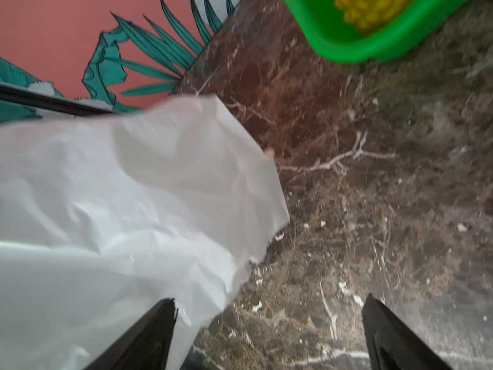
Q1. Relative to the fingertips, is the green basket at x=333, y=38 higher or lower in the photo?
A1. higher

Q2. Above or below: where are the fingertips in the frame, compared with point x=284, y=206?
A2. below

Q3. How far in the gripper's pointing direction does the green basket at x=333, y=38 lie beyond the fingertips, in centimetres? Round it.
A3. 19 cm

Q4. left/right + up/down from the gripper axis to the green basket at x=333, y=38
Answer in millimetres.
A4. right: 64 mm; up: 113 mm

